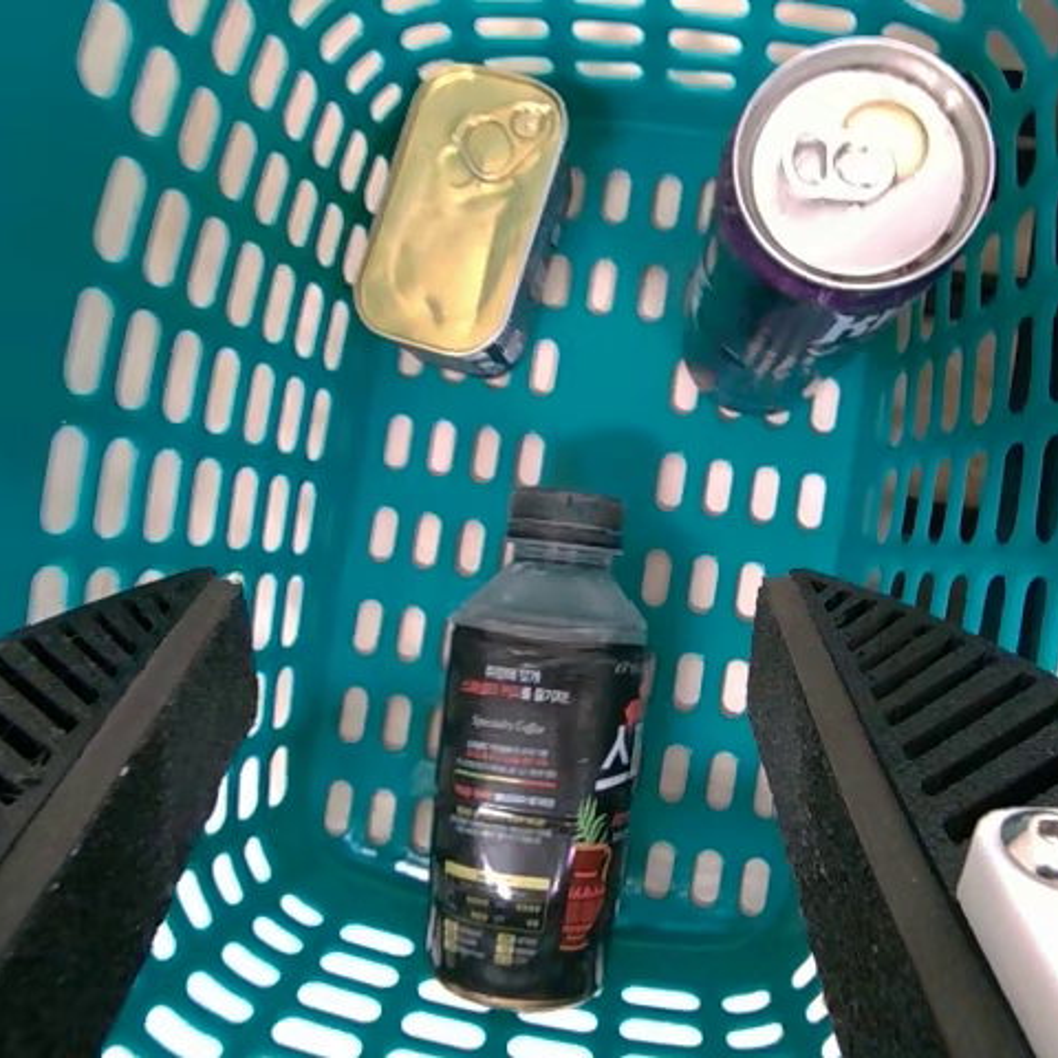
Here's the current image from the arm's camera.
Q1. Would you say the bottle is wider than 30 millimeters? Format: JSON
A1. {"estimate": true}

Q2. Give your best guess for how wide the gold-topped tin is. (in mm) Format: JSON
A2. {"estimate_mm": 60}

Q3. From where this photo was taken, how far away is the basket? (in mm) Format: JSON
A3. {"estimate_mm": 217}

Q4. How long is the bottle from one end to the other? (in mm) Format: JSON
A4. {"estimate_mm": 160}

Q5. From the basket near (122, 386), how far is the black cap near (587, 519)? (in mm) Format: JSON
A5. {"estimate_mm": 139}

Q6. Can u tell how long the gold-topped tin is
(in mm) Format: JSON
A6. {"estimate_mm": 103}

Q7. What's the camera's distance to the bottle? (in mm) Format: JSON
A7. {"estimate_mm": 262}

